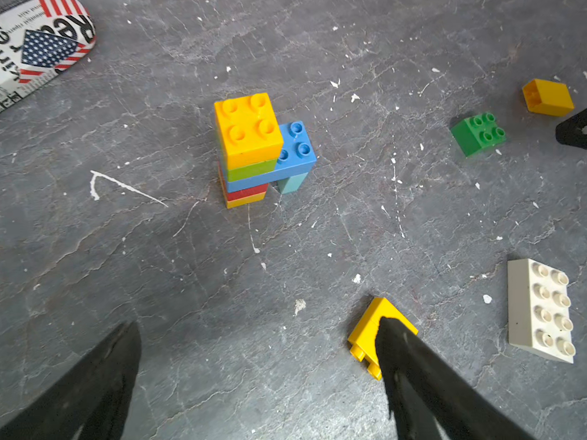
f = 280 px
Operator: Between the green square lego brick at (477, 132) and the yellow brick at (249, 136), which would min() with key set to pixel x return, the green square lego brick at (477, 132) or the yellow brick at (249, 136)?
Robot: the yellow brick
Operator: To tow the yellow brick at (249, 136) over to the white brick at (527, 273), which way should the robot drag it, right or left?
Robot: right
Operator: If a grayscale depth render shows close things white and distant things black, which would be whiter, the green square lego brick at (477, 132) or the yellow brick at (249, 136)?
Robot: the yellow brick
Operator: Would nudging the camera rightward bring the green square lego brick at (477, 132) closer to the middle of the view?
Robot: yes
